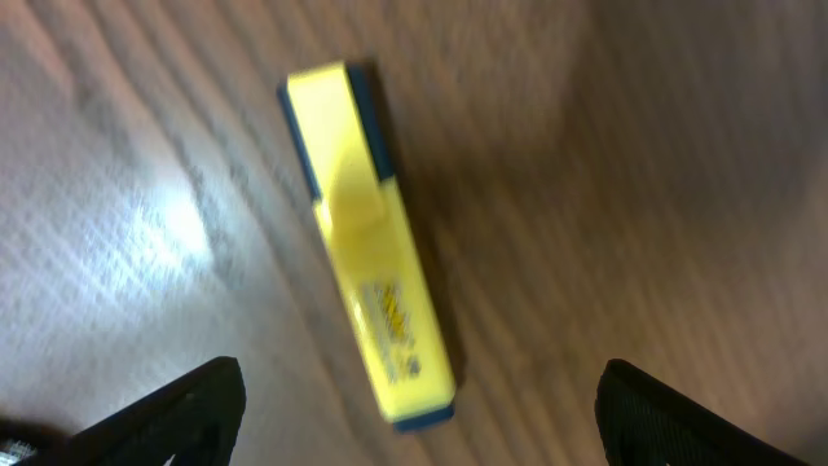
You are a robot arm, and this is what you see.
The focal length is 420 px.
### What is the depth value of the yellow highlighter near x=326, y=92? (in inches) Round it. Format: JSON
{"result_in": 4}

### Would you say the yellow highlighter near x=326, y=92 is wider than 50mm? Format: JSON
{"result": false}

